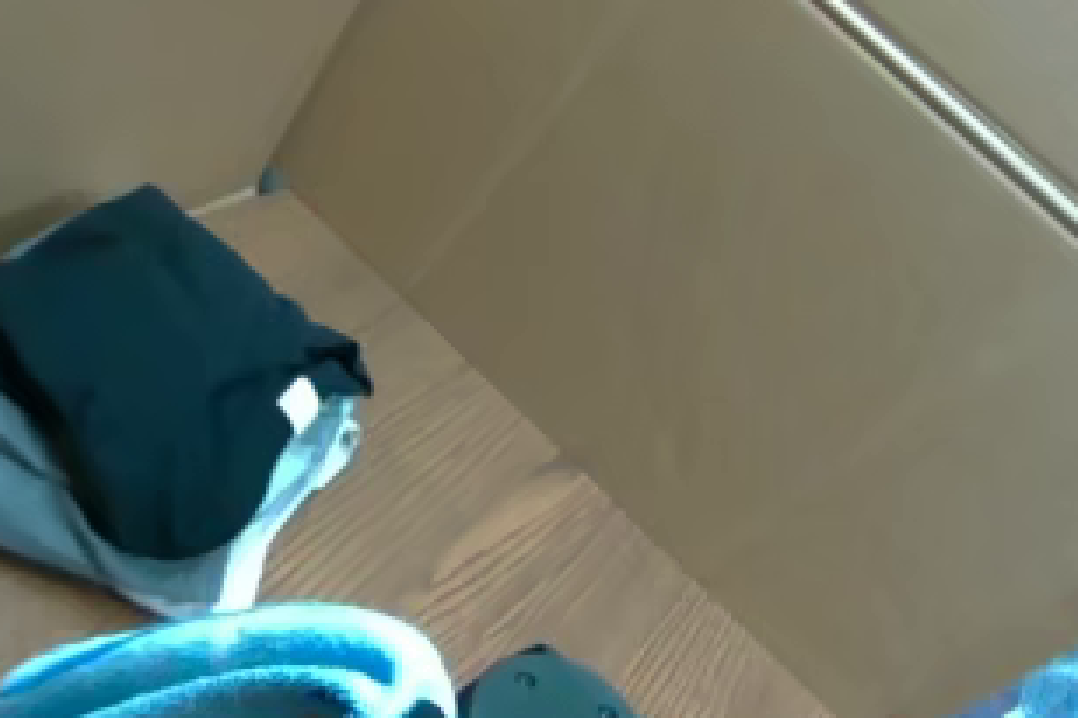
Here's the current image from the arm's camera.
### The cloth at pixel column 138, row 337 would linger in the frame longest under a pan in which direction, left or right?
left

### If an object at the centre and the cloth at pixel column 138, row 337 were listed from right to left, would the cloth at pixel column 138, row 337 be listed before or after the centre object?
after

